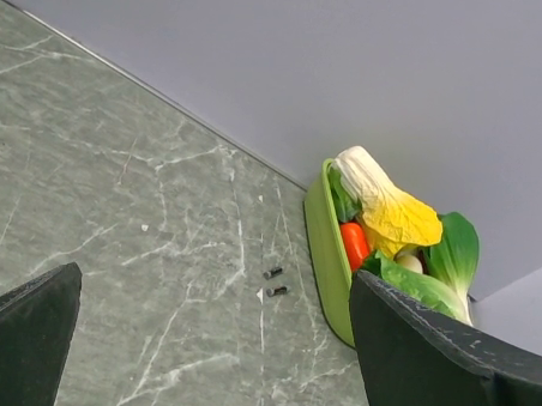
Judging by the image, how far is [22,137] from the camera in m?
0.515

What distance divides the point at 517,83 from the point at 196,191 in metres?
0.529

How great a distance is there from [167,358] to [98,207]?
0.190 meters

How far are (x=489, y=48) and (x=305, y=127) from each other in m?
0.299

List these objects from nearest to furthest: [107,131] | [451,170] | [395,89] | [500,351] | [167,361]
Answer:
[500,351] < [167,361] < [107,131] < [395,89] < [451,170]

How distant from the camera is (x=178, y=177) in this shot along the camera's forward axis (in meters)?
0.657

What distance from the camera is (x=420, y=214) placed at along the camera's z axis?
728 mm

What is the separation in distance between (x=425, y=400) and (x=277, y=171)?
769 mm

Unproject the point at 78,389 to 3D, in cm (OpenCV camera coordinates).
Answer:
(-16.5, 16.1, 38.4)

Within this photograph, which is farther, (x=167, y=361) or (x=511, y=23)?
(x=511, y=23)

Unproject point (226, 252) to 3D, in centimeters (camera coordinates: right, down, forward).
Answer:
(-6.1, 6.6, 62.6)

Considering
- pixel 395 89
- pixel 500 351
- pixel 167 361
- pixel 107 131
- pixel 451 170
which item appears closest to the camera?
pixel 500 351

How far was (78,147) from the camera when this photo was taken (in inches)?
22.18

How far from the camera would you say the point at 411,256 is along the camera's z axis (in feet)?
2.380

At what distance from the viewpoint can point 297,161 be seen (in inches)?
34.13

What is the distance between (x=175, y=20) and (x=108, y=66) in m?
0.125

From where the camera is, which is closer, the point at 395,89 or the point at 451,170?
the point at 395,89

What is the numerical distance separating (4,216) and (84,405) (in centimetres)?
19.9

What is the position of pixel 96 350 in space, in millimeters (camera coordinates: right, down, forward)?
(-162, 137, 417)

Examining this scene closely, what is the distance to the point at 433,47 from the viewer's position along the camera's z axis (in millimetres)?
730

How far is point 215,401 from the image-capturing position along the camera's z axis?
0.468m

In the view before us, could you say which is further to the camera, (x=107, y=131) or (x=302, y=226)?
(x=302, y=226)

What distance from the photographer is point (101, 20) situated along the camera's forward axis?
0.697 metres
